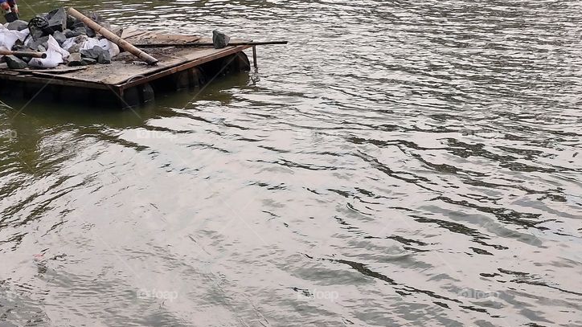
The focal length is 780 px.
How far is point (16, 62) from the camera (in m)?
11.797
